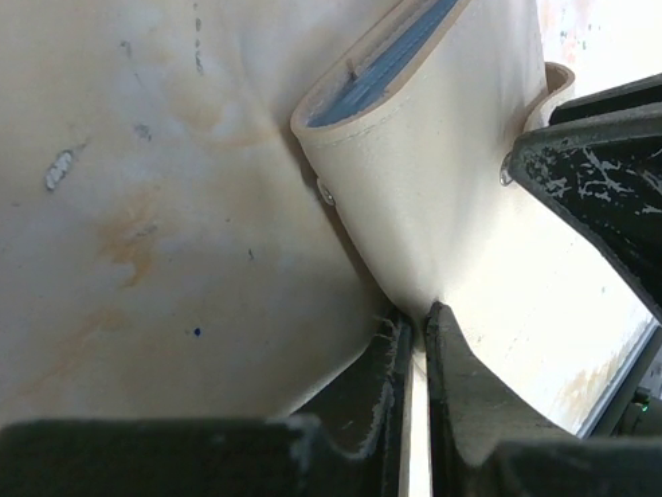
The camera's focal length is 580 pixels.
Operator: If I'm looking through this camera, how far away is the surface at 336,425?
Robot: About 3 in
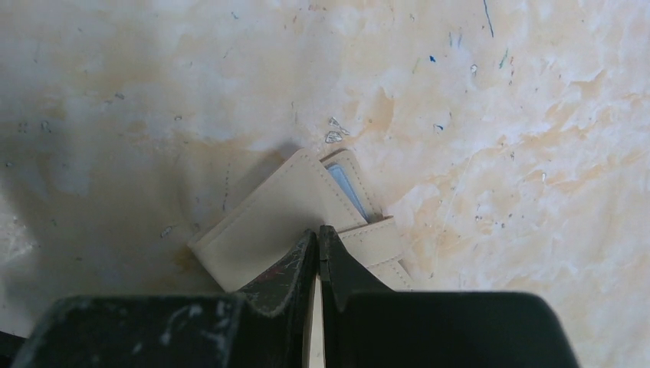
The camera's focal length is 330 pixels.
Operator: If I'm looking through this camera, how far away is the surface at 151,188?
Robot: About 5 in
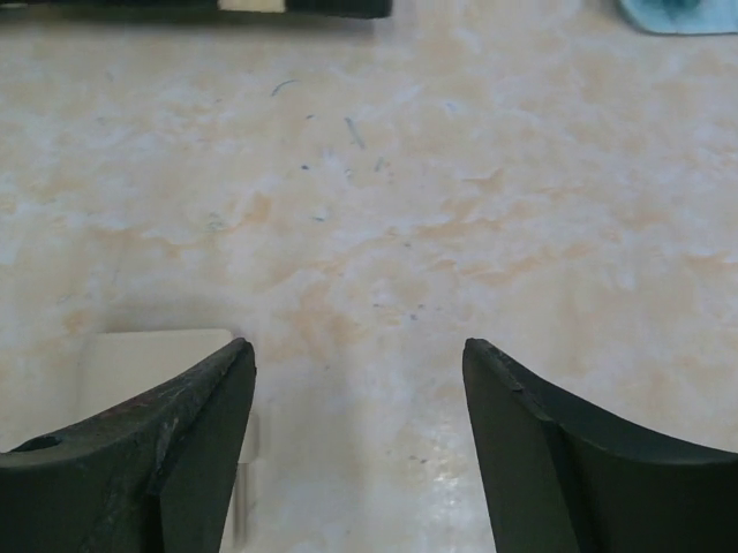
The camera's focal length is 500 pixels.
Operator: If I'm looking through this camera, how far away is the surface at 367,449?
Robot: About 10 in
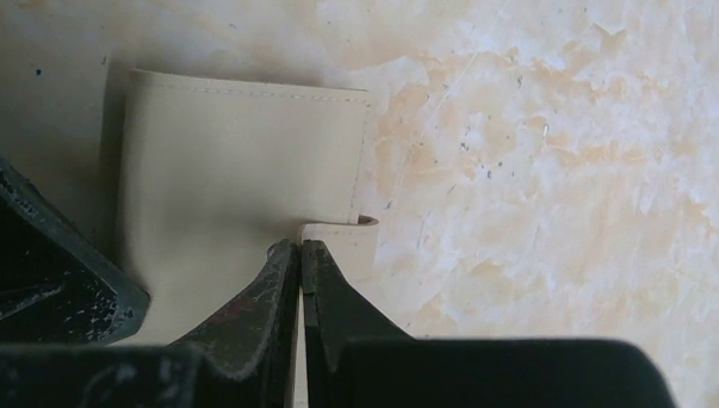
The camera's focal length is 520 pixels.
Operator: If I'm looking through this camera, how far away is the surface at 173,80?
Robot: About 5 in
